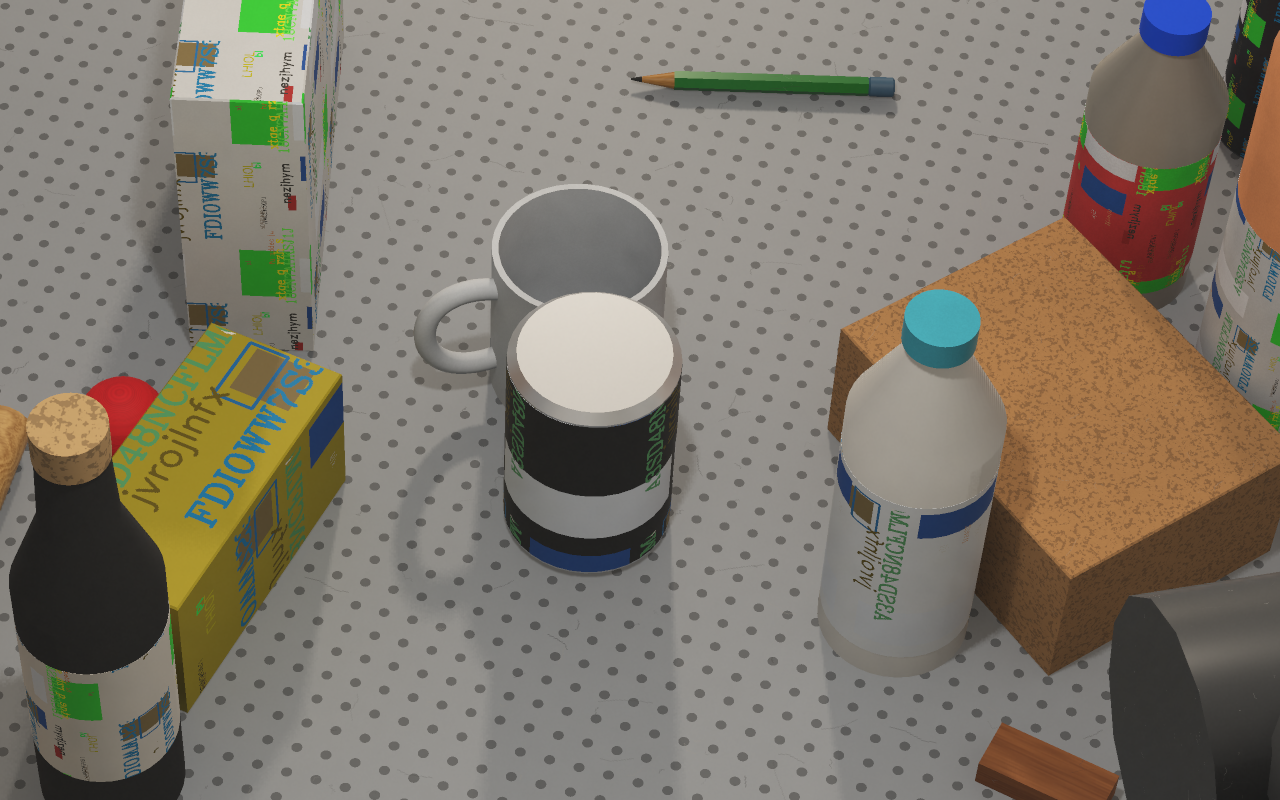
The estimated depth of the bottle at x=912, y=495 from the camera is 1.4 m.
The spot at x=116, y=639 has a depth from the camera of 1.3 m.
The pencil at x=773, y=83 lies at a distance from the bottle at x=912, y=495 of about 0.4 m.
